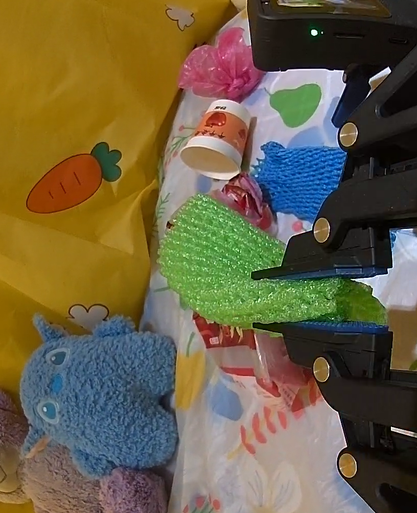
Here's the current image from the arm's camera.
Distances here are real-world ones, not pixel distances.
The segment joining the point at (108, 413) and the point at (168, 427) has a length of 70 mm.
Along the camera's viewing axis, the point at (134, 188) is 504 mm out.
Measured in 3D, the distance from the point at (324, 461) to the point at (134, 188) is 467 mm.
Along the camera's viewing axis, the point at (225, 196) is 282 mm out.
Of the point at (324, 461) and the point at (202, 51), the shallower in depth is the point at (324, 461).
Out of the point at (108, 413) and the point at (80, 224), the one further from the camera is the point at (80, 224).
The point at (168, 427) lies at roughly 305 mm from the camera.
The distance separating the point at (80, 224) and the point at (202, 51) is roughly 294 mm.
